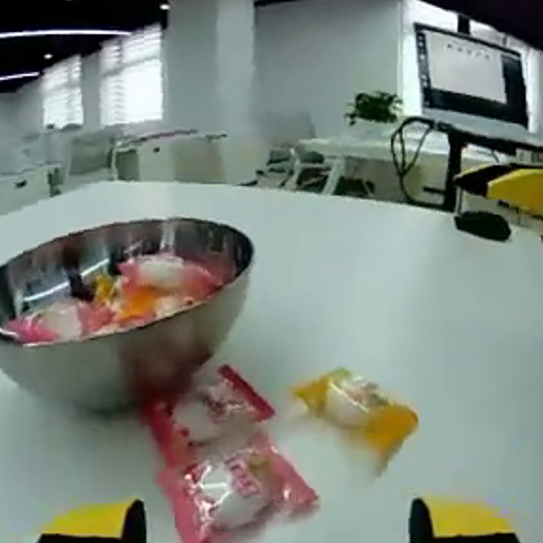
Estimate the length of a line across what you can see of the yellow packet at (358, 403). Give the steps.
Real size ≈ 3.2 cm
Opposite edges: (340, 426), (374, 384)
Apparent size = √((374 − 340)² + (426 − 384)²) = 54 px
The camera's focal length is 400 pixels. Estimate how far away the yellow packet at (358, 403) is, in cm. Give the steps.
Depth = focal length × real size ÷ apparent size = 400 × 3.2 ÷ 54 = 23.7 cm
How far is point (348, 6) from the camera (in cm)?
377.1
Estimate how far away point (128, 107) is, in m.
4.968
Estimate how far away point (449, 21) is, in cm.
337.9
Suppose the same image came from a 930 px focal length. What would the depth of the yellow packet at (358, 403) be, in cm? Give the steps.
Depth = focal length × real size ÷ apparent size = 930 × 3.2 ÷ 54 = 55.1 cm
